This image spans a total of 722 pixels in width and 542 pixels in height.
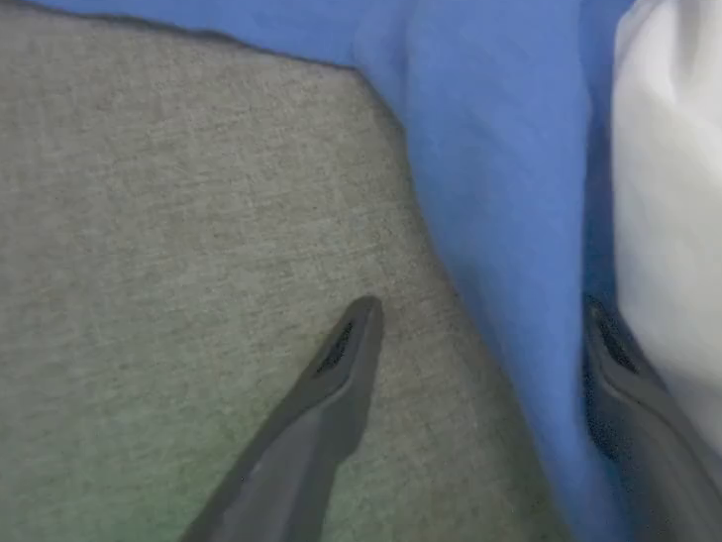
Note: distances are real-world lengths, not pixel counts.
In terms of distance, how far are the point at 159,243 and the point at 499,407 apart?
0.240 feet

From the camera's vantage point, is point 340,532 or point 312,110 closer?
point 340,532

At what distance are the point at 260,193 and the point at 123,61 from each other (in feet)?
0.143

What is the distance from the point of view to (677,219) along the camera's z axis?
74 millimetres

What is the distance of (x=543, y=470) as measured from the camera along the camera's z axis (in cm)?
9.0

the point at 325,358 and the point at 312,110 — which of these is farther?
the point at 312,110

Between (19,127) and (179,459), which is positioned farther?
(19,127)

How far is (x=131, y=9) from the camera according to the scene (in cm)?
11.7

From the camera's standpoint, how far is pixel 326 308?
0.323ft

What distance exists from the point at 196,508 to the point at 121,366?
0.028 meters

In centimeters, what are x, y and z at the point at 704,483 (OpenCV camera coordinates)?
(4.5, 2.8, 5.6)

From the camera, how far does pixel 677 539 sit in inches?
2.09

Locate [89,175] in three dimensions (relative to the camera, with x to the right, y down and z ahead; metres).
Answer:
(-0.052, -0.018, 0.105)

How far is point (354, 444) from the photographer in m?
0.087

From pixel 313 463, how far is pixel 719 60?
11.0 centimetres

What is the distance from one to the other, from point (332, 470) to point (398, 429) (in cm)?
1.6

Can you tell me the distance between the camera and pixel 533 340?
0.080m

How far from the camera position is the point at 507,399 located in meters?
0.094

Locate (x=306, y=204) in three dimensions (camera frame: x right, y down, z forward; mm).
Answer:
(-11, -14, 106)

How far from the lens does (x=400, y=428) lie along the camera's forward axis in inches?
3.59
